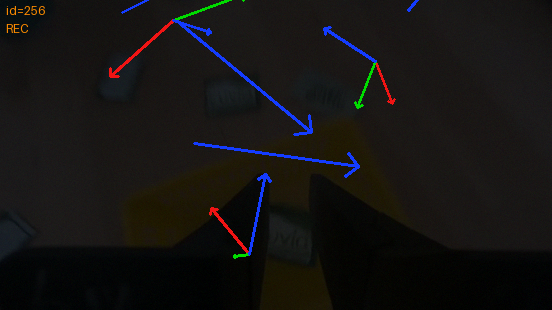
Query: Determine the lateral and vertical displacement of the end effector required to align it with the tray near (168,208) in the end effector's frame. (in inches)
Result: I'd say 2.8 inches to the left and 2.1 inches down.
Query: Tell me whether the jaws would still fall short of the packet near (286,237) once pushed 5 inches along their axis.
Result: no
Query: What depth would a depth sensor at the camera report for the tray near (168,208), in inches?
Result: Approximately 7.8 inches.
